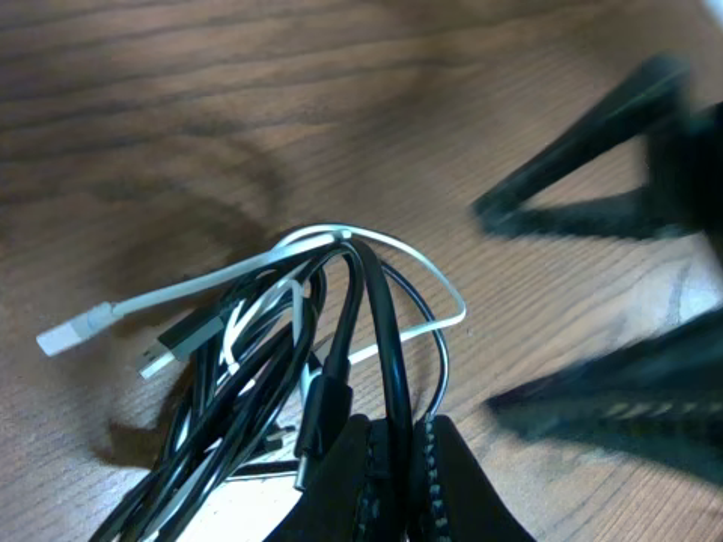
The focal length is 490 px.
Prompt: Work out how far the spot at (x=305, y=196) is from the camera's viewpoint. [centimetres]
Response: about 23.1 cm

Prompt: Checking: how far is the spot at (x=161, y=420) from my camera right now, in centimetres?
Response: about 20.2 cm

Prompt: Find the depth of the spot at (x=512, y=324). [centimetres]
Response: about 27.2 cm

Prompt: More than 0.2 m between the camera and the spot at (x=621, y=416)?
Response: no

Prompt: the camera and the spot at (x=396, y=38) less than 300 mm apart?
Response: yes

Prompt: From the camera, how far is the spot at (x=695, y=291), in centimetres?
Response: about 33.8 cm

